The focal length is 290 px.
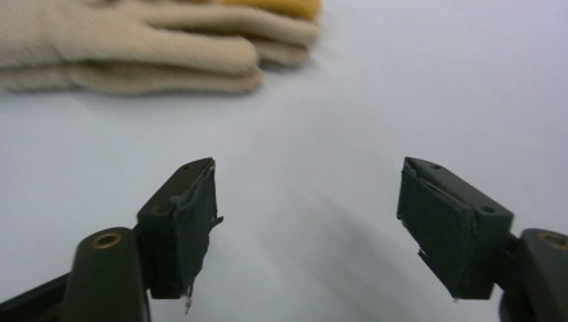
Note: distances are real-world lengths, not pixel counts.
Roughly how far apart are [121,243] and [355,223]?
0.317 feet

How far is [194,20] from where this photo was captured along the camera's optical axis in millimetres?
164

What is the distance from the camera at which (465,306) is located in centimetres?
9.7

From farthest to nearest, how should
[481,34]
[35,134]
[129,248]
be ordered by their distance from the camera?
[481,34], [35,134], [129,248]

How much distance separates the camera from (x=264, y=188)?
14.1 cm

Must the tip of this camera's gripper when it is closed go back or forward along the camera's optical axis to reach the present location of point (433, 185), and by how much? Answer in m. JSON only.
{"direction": "back", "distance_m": 0.032}

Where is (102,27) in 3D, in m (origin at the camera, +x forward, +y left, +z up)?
(0.151, 0.095, 0.069)

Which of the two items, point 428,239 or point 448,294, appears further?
point 448,294

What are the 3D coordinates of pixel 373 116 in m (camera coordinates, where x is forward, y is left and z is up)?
(0.163, -0.050, 0.025)

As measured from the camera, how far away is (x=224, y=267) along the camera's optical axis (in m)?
0.122

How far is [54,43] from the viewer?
0.154 meters

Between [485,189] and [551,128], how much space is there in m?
0.060

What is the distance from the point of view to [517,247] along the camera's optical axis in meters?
0.063

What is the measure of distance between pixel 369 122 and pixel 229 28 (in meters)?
0.097

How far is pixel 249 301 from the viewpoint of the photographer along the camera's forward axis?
0.116m

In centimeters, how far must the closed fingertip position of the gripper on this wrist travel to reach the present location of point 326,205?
2.9

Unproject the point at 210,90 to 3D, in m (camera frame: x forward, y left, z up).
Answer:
(0.176, 0.044, 0.042)

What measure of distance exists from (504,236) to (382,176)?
0.257 feet

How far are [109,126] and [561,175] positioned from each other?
237mm

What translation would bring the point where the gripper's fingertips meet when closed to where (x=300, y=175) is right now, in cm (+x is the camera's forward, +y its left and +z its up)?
(3.2, 0.0, -0.1)

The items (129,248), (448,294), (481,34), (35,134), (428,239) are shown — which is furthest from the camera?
(481,34)

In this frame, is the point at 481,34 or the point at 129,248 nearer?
the point at 129,248

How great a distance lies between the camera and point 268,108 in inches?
6.61

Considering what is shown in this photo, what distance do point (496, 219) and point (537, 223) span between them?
9.4 cm

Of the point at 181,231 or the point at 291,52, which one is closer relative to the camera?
the point at 181,231

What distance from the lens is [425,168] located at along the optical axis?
0.088 m

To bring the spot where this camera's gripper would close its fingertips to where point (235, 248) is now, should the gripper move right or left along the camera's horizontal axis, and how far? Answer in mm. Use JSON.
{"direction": "left", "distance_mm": 30}
